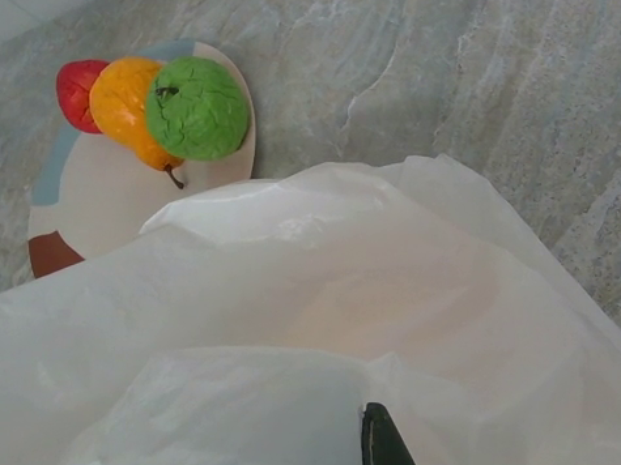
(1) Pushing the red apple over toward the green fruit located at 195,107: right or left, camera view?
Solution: right
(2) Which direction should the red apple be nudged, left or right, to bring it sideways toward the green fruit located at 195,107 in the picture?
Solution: right
